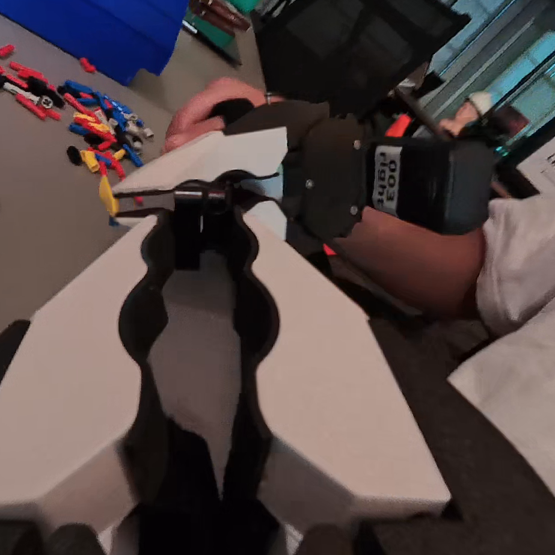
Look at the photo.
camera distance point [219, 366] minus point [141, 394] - 20.1 cm
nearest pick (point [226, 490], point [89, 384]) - point [89, 384]
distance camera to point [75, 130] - 33.2 cm
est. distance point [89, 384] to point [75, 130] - 30.7 cm
